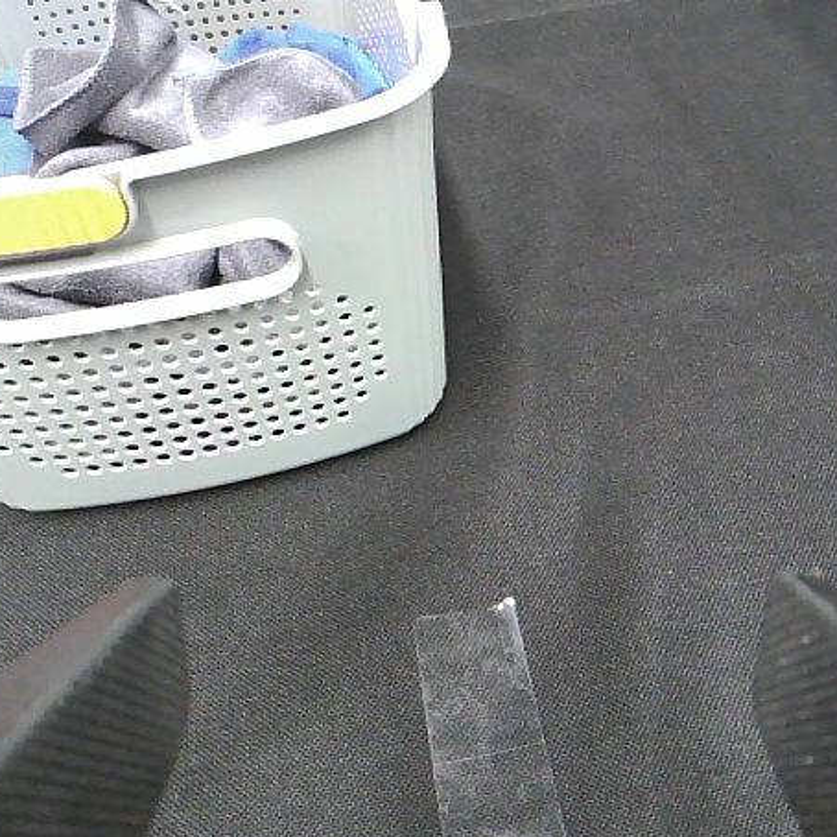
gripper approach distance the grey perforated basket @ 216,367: 252 millimeters.
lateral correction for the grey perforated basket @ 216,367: 100 millimeters left.
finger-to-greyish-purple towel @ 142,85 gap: 410 millimeters.
